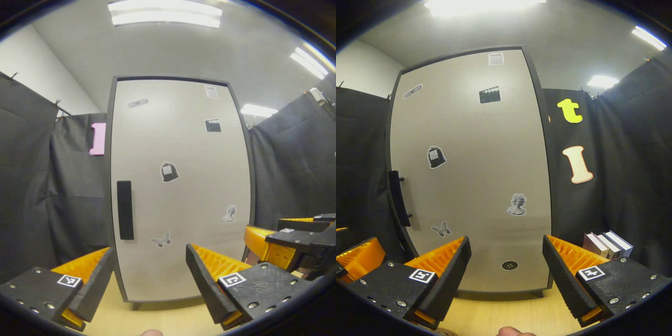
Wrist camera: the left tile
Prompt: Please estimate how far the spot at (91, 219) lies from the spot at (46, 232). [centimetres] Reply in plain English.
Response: Best guess: 39.4 cm.

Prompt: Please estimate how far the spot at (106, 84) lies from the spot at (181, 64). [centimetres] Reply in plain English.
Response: Best guess: 136.7 cm.

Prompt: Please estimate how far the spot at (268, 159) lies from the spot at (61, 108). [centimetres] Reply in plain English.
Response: Best guess: 193.7 cm.

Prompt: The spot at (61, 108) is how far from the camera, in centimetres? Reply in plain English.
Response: Roughly 111.4 cm from the viewpoint.

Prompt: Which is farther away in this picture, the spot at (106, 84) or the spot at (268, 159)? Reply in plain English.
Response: The spot at (106, 84), I'd say.

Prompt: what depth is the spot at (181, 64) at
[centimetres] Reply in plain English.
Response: That's 175.6 cm.

